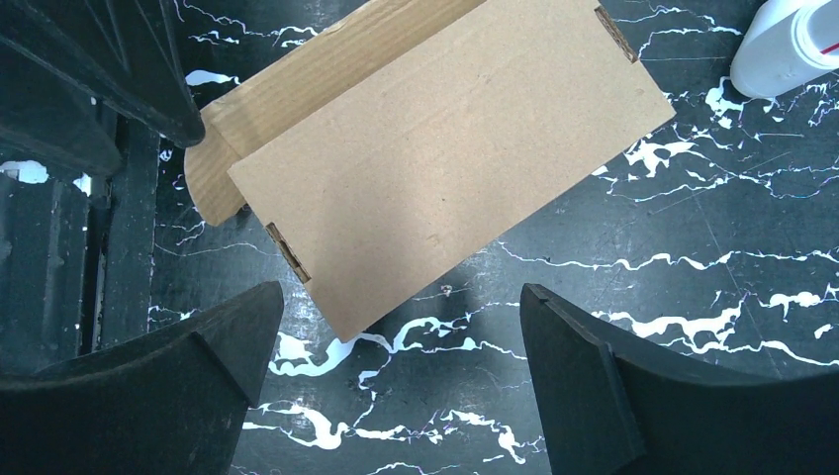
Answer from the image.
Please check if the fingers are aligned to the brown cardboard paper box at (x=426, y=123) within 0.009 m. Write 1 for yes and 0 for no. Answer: 0
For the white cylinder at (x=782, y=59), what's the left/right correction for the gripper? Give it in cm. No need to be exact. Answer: right 18 cm
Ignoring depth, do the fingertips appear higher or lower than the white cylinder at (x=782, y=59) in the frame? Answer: lower
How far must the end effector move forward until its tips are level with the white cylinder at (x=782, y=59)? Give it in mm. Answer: 113 mm
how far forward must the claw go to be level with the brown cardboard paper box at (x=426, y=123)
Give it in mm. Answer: 78 mm
